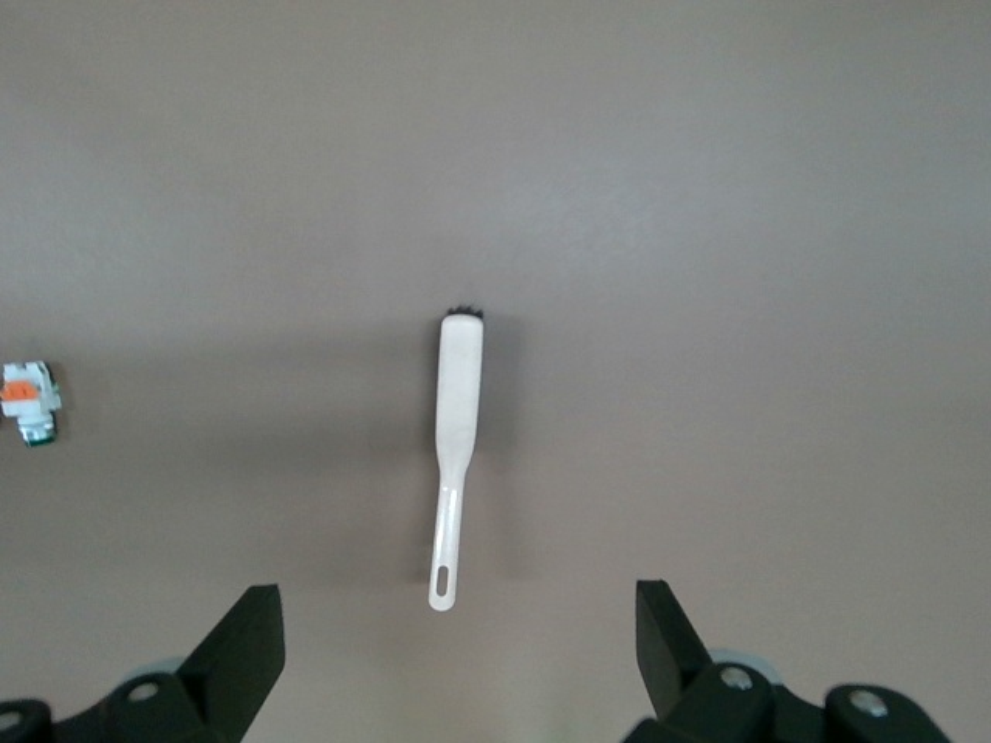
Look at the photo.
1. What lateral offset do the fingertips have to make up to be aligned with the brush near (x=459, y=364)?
2.2 centimeters left
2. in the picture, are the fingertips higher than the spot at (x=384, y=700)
yes
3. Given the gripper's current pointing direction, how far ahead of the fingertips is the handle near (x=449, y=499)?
about 39.1 centimeters
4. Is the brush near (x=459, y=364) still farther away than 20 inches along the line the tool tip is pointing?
no
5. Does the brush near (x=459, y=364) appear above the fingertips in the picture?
yes
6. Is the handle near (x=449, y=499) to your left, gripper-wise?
yes
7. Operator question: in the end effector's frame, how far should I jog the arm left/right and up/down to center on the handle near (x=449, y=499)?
3.2 centimeters left, then 10.4 centimeters down
